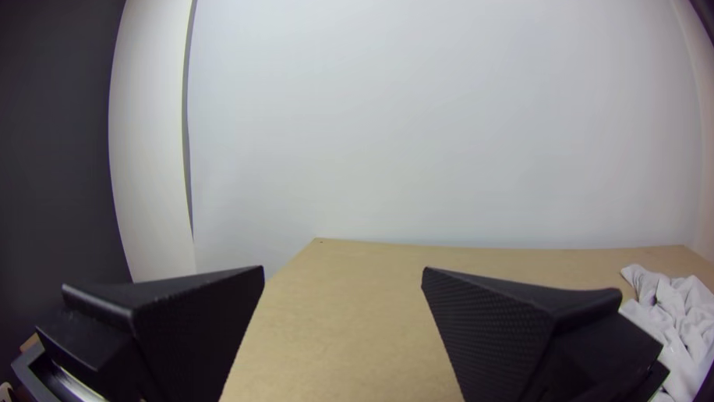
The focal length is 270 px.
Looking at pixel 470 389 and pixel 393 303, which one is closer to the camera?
pixel 470 389

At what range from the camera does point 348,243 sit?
0.58 m

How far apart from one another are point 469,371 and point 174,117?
2.934 ft

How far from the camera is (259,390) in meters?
0.19

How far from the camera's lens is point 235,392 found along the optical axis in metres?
0.18

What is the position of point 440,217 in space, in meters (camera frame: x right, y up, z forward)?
(0.179, -0.035, 0.556)

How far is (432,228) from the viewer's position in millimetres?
564

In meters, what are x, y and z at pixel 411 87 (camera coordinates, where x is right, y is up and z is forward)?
(0.116, 0.235, 0.519)

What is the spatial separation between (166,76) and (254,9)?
0.38 metres

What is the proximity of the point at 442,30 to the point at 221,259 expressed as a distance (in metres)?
0.82

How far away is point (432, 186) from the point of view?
0.55 m

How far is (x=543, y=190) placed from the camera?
0.50 metres

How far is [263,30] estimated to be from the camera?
55.8 centimetres

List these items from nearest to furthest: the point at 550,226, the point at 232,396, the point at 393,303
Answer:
the point at 232,396 < the point at 393,303 < the point at 550,226

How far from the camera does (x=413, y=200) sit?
56.1 cm

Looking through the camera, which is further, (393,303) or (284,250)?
(284,250)

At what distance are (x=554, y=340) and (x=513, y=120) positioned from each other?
22.54 inches
